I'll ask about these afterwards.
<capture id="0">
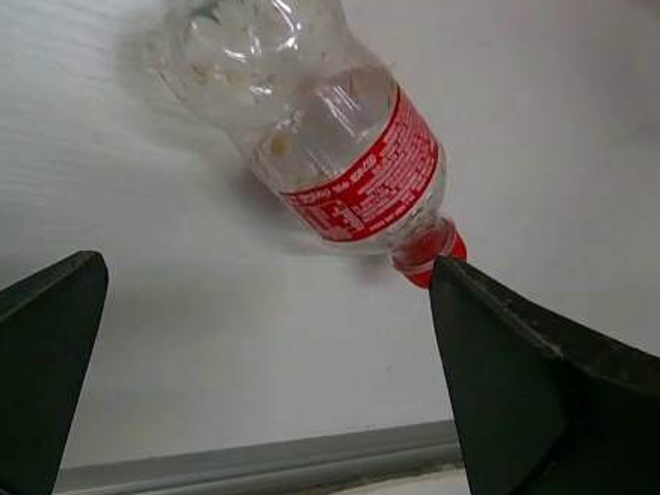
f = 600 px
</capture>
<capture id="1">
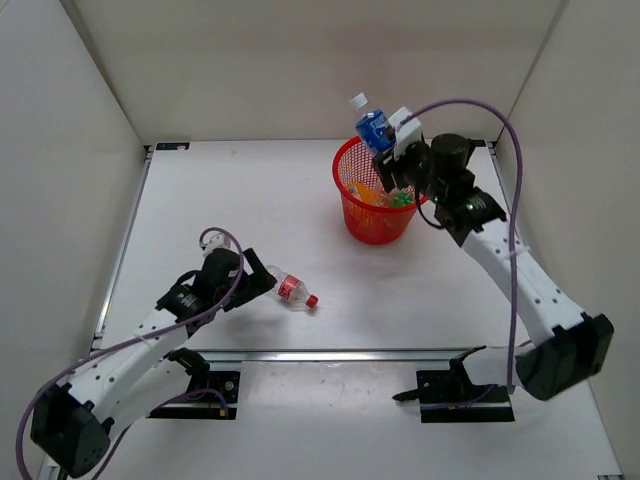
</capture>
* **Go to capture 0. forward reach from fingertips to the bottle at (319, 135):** 5.6 cm
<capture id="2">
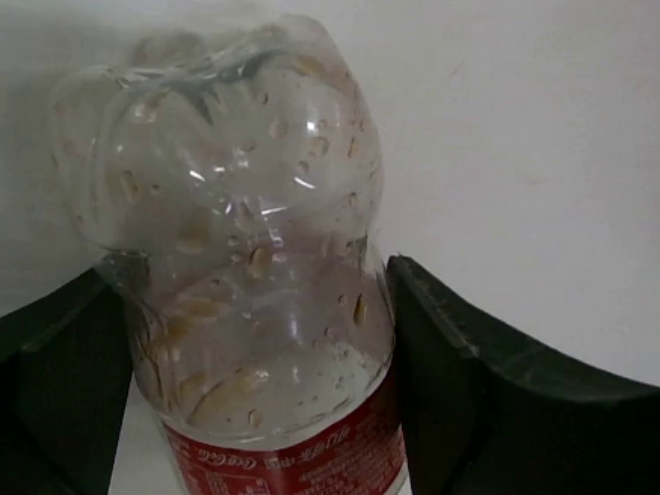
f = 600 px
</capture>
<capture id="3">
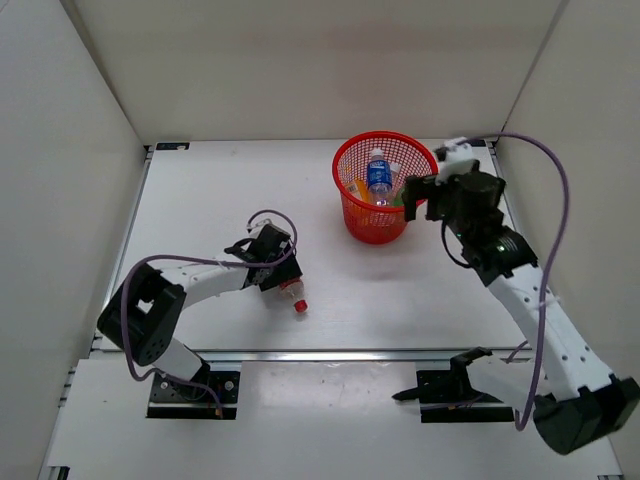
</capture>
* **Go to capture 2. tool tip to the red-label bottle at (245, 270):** 4.1 cm
